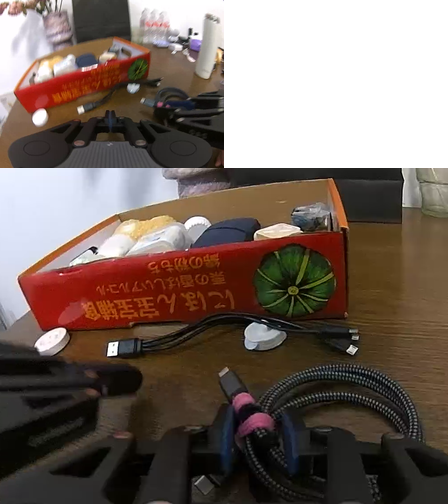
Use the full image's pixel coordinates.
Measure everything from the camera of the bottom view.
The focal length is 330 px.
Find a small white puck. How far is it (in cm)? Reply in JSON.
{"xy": [263, 336], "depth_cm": 23.1}
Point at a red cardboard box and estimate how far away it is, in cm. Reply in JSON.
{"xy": [185, 300], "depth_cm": 25.6}
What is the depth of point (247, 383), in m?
0.208
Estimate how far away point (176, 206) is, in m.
0.438
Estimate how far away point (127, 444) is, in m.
0.081
